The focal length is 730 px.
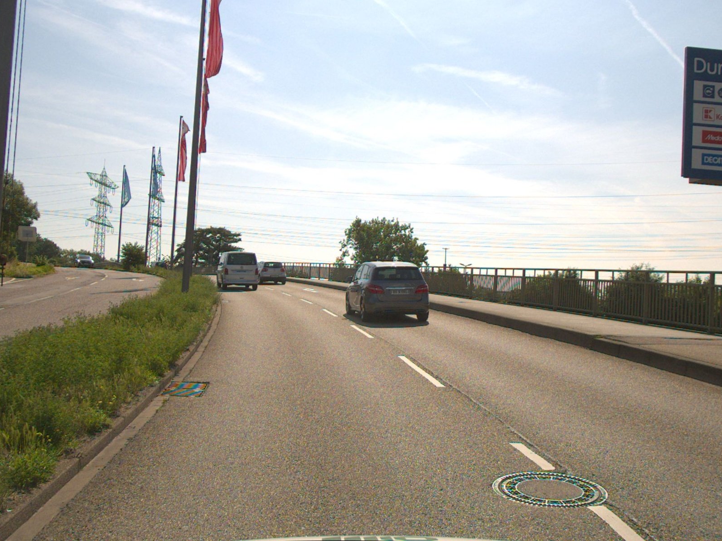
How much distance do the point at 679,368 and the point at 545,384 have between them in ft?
7.59

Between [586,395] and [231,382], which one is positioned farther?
[231,382]

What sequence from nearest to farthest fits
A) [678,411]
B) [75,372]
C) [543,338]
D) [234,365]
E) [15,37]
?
[15,37] < [75,372] < [678,411] < [234,365] < [543,338]

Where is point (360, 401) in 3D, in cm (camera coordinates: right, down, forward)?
(0, 143, 839)

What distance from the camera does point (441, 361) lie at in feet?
38.2

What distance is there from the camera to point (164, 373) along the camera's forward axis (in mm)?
9477

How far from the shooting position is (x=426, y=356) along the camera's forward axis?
40.4 feet

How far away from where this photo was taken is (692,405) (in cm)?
806

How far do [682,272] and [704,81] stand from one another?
5374 millimetres

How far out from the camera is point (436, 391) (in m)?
8.99

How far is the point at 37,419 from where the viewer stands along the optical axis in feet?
18.2

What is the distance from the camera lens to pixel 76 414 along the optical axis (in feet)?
18.5

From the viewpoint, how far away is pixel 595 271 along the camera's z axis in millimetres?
19614

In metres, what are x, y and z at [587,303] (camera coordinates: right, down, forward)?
(6.24, 0.87, 20.29)

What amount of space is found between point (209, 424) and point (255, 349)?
619 cm

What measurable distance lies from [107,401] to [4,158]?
2.41 m

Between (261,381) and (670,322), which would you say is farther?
(670,322)

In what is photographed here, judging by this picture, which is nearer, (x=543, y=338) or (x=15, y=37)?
(x=15, y=37)

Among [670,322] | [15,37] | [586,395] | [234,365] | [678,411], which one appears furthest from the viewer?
[670,322]

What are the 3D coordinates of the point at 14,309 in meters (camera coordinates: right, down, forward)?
(-9.05, 0.98, 18.77)

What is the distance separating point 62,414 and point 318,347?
8326 mm

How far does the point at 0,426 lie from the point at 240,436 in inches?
77.8

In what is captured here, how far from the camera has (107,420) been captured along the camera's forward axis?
6.37 m
